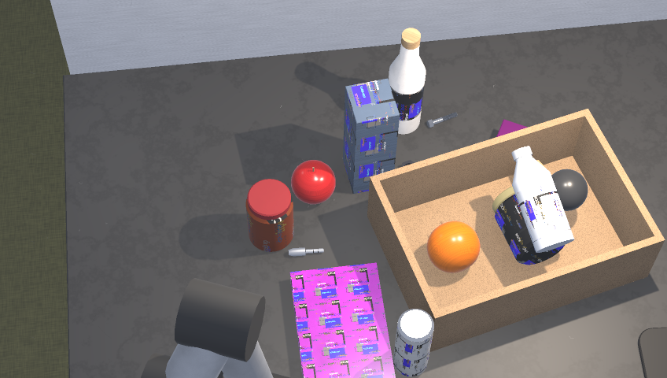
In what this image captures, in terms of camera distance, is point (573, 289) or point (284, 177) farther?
point (284, 177)

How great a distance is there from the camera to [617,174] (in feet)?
6.538

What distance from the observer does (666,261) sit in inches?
80.51

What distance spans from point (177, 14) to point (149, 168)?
0.338m

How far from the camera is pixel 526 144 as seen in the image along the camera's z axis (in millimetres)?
2055

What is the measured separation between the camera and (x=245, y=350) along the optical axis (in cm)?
136.2

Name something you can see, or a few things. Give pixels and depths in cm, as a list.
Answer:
- can (413,342): 182.5 cm
- ball (570,188): 199.1 cm

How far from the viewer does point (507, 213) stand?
200.1 cm

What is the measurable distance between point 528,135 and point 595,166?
129 millimetres

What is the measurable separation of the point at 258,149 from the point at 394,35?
0.447 meters

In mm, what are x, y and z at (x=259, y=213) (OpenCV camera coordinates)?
(-114, 38, 1950)

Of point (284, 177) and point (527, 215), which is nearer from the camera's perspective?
point (527, 215)

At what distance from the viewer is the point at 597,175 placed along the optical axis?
6.792 ft

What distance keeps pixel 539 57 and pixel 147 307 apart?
0.826m

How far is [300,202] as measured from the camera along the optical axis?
82.46 inches

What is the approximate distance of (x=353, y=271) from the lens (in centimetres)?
200.1

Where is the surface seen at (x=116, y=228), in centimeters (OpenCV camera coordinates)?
(-35.4, 6.5, 206.4)

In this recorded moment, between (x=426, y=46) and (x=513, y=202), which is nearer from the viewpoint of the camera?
(x=513, y=202)
